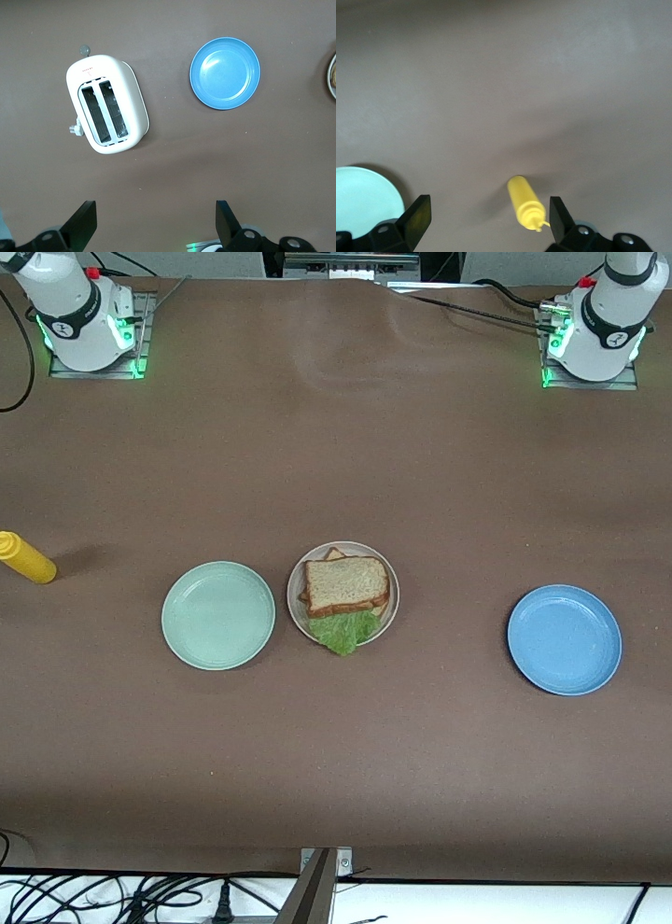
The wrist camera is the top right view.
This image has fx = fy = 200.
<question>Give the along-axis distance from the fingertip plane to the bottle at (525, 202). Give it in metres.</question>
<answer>0.170 metres.</answer>
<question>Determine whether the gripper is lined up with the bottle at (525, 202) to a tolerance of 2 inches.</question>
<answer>No.</answer>
